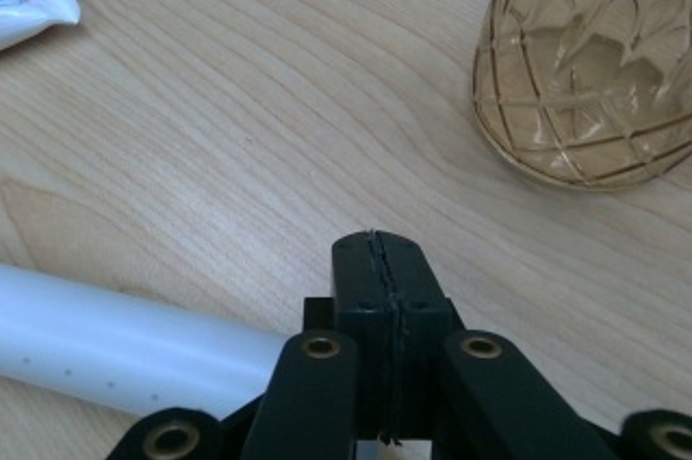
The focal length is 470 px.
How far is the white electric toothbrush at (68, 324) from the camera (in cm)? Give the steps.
Physical span ≈ 2.5 cm
Edge pixels: (52, 390), (79, 285)
Span in pixels = √((79 - 52)² + (390 - 285)²) = 108 px
Depth = focal length × physical span / span in pixels = 470 × 2.5 / 108 = 10.9 cm
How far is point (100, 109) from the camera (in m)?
0.16
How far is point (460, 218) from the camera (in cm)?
13.7
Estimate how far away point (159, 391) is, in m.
0.09
